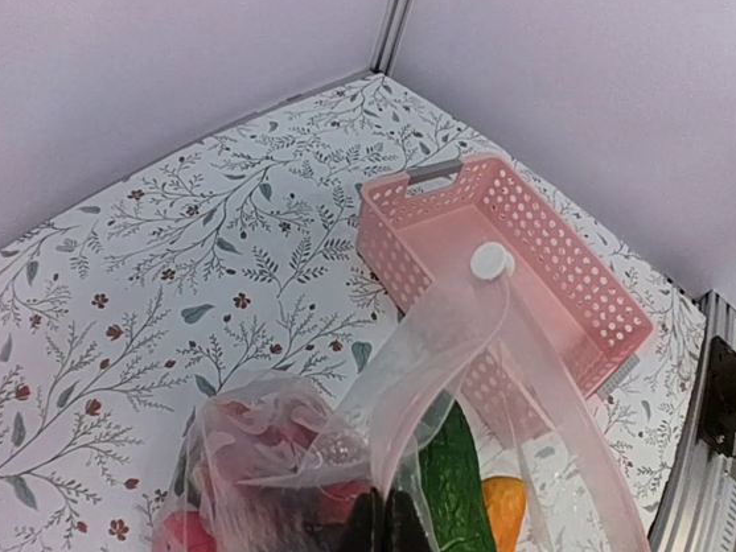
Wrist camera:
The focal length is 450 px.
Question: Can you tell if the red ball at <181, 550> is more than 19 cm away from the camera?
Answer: yes

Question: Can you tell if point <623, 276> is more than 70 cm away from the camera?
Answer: no

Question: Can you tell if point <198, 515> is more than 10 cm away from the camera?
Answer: yes

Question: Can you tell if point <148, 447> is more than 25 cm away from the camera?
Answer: yes

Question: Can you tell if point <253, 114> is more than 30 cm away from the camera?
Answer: yes

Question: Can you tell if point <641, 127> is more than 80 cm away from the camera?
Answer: no

